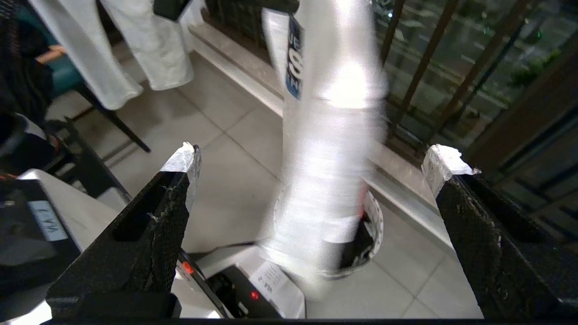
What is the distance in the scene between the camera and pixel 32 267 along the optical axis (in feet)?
0.61

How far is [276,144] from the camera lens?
1447 mm

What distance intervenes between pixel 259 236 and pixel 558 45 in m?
1.10

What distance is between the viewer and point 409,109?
3.247 ft

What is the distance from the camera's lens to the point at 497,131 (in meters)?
0.77

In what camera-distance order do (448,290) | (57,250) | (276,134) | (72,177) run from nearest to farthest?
(57,250)
(72,177)
(448,290)
(276,134)

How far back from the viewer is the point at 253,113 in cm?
154.6

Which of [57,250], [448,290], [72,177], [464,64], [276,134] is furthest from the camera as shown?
[276,134]

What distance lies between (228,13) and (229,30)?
8.7 centimetres

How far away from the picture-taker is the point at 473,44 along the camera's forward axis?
0.70m

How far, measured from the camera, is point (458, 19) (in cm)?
68.7

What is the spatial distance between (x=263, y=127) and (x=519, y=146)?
1053 mm

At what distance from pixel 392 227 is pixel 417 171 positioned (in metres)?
0.29

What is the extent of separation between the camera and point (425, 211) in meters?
1.08

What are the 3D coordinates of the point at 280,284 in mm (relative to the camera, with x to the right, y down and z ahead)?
(-33, 418, 1020)

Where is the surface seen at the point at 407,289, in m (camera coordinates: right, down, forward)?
(0.441, 0.469, 1.099)

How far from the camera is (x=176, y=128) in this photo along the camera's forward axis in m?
1.60

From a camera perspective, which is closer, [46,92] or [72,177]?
[72,177]

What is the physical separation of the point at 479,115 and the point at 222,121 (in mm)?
1167

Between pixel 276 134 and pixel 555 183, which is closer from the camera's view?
pixel 555 183

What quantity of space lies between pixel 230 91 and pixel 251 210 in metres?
0.71

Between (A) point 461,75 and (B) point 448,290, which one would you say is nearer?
(A) point 461,75

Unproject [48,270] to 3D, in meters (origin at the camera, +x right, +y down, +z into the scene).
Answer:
(-0.159, 0.069, 0.191)
